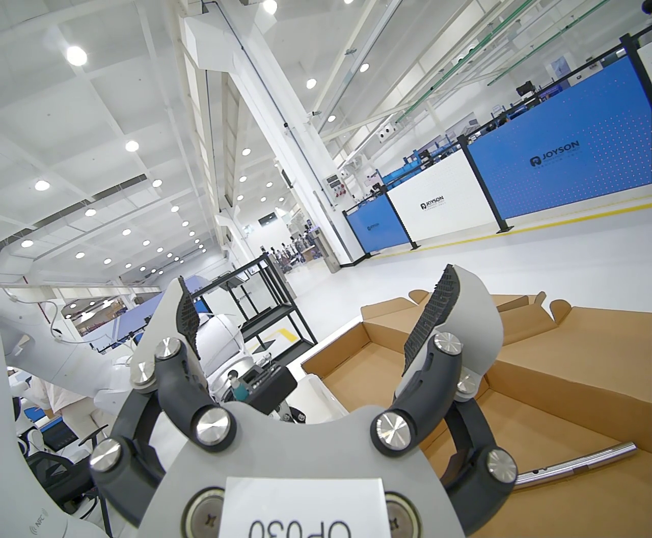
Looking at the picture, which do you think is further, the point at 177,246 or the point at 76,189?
the point at 177,246

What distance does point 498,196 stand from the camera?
7.789 feet

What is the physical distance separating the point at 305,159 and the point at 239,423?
326.3cm

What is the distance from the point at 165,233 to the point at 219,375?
6.392 meters

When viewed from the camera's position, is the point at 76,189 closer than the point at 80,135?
No

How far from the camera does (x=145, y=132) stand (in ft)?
11.881

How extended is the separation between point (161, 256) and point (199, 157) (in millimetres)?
2618

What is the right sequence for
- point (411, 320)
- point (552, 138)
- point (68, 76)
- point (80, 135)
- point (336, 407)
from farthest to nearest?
point (80, 135) > point (68, 76) > point (552, 138) > point (411, 320) > point (336, 407)

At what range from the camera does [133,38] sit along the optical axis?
2520 millimetres

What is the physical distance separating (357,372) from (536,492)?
39.4 cm

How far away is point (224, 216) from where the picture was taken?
17.863 ft

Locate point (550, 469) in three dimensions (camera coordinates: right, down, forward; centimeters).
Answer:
(24.7, 22.3, 22.6)

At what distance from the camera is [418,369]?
0.252 ft

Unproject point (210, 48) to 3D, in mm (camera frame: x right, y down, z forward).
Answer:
(-1119, -2205, 2486)

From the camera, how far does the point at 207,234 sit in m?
6.011

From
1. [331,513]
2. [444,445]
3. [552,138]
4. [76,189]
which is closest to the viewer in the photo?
[331,513]

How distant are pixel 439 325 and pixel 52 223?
5.746m

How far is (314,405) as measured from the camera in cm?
45.7

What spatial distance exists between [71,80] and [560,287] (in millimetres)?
4734

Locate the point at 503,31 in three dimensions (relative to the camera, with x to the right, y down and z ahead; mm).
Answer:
(2883, -3480, 3408)

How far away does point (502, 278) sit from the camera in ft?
5.729

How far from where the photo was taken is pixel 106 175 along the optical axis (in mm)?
3770

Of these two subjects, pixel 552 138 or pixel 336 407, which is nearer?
pixel 336 407
